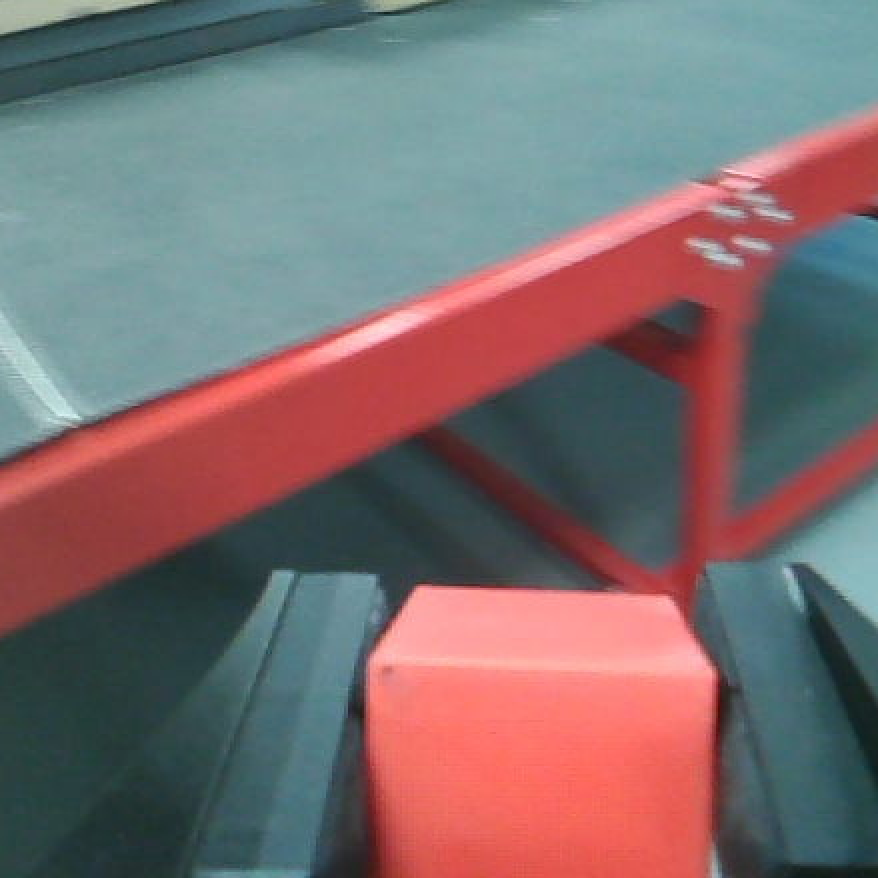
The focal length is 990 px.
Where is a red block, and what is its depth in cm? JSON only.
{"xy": [539, 759], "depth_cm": 9.5}
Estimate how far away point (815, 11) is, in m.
1.482
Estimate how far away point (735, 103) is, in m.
1.126
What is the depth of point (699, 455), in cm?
105.3
